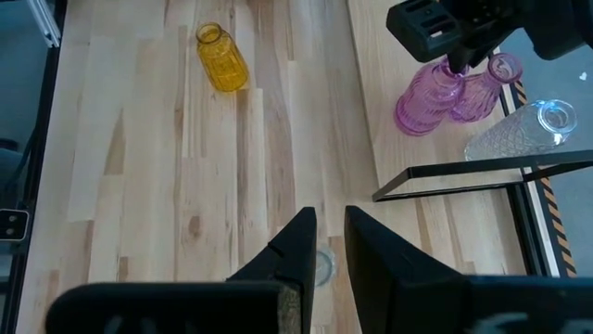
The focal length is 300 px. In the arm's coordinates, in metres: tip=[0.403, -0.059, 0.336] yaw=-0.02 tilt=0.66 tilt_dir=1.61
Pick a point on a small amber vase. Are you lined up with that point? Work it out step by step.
Small amber vase: pixel (225, 66)
Where the gripper would land if lowered straight down: (320, 249)
Error right in the picture ≈ -0.139 m
Error up in the picture ≈ 0.260 m
Picture right, in the arm's axes = (cos(yaw), sin(yaw)) = (cos(-0.02), sin(-0.02)) = (1.000, -0.020)
Picture up, in the arm's axes = (-sin(yaw), cos(yaw)) = (0.020, 1.000)
Move = error right · picture right + error up · picture up = -0.139 · (1.000, -0.020) + 0.260 · (0.020, 1.000) = (-0.134, 0.263) m
Target = tip + move = (0.403, -0.059) + (-0.134, 0.263) = (0.269, 0.204) m
Distance to move = √((-0.134)² + 0.263²) = 0.295 m
Lined up (within 0.02 m)? 0.295 ≥ 0.02, so no
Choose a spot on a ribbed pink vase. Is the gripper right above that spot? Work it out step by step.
Ribbed pink vase: pixel (429, 98)
Where the gripper would land if lowered straight down: (320, 249)
Error right in the picture ≈ 0.130 m
Error up in the picture ≈ 0.168 m
Picture right, in the arm's axes = (cos(yaw), sin(yaw)) = (cos(-0.02), sin(-0.02)) = (1.000, -0.020)
Picture up, in the arm's axes = (-sin(yaw), cos(yaw)) = (0.020, 1.000)
Move = error right · picture right + error up · picture up = 0.130 · (1.000, -0.020) + 0.168 · (0.020, 1.000) = (0.133, 0.165) m
Target = tip + move = (0.403, -0.059) + (0.133, 0.165) = (0.536, 0.106) m
Distance to move = √(0.133² + 0.165²) = 0.212 m
Lined up (within 0.02 m)? 0.212 ≥ 0.02, so no
